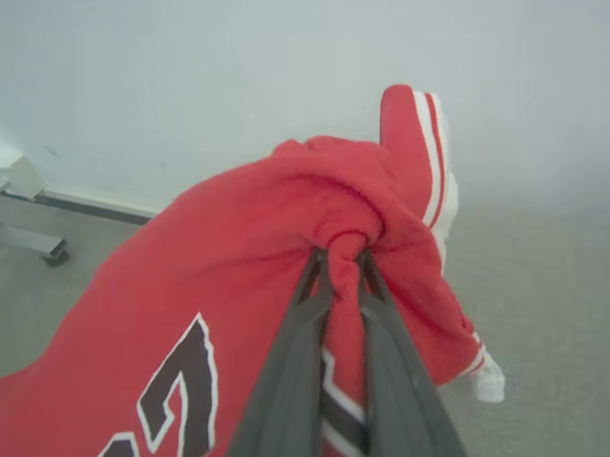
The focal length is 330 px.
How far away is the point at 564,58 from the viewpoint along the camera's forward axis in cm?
30.9

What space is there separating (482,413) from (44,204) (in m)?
0.95

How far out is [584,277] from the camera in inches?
8.19

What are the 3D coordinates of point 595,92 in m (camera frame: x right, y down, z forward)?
(0.312, -0.148, 0.319)

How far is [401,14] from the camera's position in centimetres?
32.8

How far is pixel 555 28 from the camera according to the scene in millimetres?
295

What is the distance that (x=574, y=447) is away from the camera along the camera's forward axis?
13.9 centimetres

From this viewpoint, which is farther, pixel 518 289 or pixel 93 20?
pixel 93 20

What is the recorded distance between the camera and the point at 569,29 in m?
0.29

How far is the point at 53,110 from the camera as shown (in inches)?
21.82

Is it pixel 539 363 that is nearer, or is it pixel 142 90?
pixel 539 363

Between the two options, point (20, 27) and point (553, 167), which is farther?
point (20, 27)

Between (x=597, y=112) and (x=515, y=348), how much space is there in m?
0.33

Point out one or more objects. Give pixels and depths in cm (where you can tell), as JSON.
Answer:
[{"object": "small white box", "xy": [15, 171], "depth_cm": 69.5}, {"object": "garment", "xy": [214, 279]}]

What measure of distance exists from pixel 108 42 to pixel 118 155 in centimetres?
20.1

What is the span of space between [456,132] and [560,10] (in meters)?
0.15

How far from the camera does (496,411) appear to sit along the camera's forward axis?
0.15 metres

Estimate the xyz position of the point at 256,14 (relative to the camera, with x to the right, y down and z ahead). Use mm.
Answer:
(-53, -238, 368)
